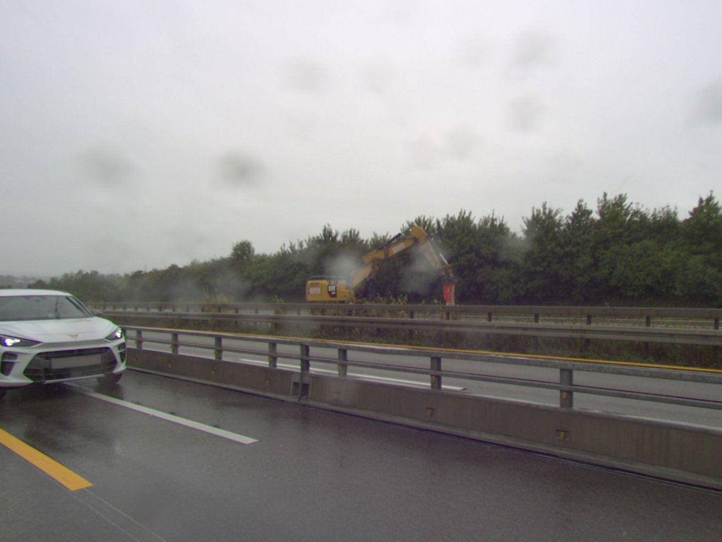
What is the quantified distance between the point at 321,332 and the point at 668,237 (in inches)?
1059

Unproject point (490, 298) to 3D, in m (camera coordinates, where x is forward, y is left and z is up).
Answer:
(40.77, -10.13, -2.09)

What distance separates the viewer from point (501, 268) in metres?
43.2

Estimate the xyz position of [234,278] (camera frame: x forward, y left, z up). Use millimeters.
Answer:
(65718, 14978, -944)

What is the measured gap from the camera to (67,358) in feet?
28.5

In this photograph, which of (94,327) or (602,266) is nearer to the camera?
(94,327)

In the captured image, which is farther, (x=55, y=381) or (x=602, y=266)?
(x=602, y=266)

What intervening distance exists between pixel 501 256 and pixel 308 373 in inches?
1338

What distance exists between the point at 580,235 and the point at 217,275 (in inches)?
1864

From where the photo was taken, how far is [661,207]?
3530 cm

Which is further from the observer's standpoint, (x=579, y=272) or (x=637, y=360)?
(x=579, y=272)

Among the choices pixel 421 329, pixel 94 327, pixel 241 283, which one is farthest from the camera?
pixel 241 283

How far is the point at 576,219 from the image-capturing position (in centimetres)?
3793

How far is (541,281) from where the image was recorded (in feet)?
125

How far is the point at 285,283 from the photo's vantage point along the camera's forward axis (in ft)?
191

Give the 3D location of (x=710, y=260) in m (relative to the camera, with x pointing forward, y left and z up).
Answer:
(31.43, -21.49, 0.65)

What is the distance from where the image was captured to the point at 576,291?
118 ft

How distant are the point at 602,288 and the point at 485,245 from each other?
34.3 feet

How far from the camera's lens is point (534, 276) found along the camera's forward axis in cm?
3985

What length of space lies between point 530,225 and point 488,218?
5941 millimetres

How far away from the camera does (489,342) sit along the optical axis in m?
13.9

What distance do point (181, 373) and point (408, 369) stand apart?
13.6 feet

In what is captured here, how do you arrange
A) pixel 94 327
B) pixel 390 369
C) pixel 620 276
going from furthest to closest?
pixel 620 276 → pixel 390 369 → pixel 94 327
